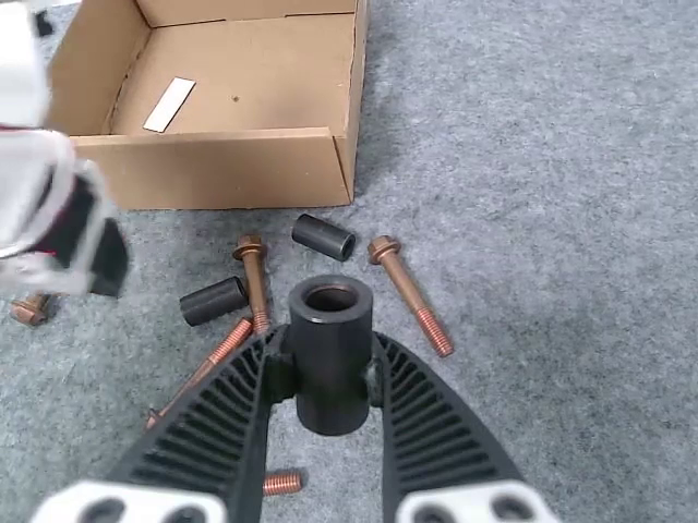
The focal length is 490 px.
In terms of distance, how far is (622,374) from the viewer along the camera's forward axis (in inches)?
9.73

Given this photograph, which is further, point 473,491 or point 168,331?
point 168,331

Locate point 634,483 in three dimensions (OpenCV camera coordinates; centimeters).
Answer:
(12.6, 10.1, 22.5)

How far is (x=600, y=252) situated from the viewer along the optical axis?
27.7 centimetres

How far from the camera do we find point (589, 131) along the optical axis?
315mm

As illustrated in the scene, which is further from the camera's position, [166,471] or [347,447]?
[347,447]

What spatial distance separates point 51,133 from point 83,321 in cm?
16.4

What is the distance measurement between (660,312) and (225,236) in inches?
9.93

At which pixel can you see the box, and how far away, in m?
[219,98], 0.366 m

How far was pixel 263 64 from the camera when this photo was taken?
0.378m

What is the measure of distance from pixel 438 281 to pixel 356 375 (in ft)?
0.544

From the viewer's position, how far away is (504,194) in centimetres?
30.1

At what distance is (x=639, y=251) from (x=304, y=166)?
0.634 feet

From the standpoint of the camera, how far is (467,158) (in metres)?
0.317

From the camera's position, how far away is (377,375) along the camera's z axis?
0.119 m

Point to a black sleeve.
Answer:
(329, 308)

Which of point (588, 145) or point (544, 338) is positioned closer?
point (544, 338)

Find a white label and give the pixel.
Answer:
(169, 104)

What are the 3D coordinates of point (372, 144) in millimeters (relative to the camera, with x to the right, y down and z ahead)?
(9, -80, 332)

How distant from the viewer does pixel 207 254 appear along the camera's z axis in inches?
12.11
